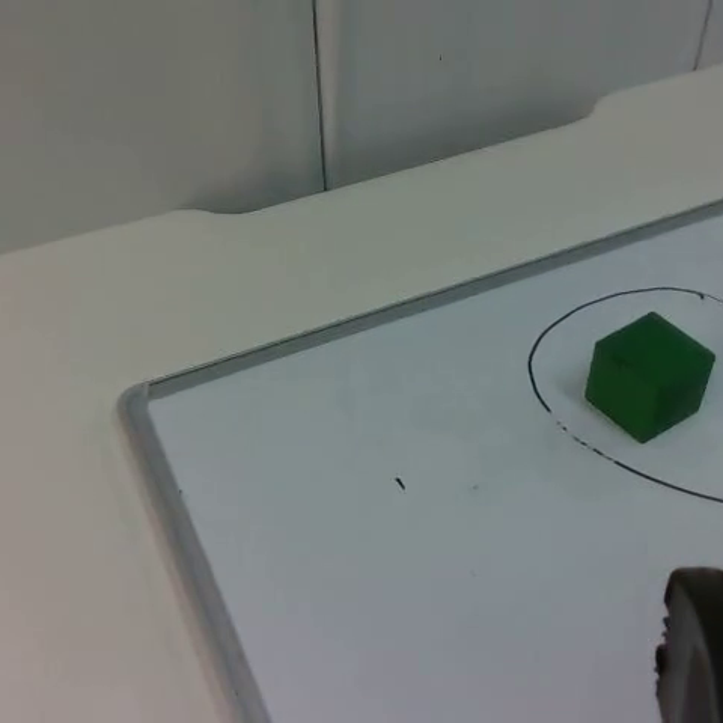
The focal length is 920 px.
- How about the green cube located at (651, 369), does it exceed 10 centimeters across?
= No
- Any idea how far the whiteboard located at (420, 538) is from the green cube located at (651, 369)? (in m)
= 0.166
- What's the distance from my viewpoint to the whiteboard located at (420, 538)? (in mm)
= 517
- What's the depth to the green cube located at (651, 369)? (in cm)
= 53.7
